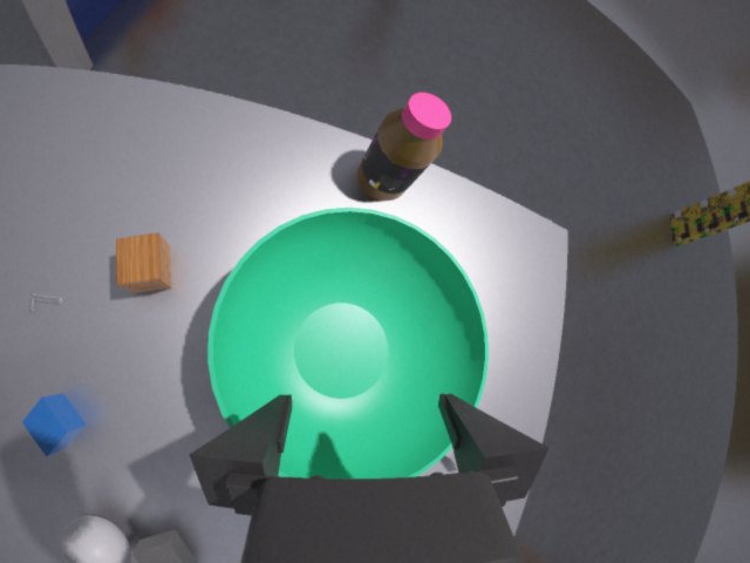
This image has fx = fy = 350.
approach-axis distance from the gripper tips to the cube at column 143, row 263: 8 cm
the block at column 163, row 549 lateral offset from the fingertips: 14 cm to the left
distance, fingertips to the ball: 22 cm
the cube at column 143, row 263 offset left or right of the fingertips: 14 cm to the left
TCP lateral offset to the cube at column 53, row 424: 21 cm to the left
sideways offset of the bottle from fingertips: 3 cm to the right
the bottle offset from the fingertips along pointing direction: 11 cm
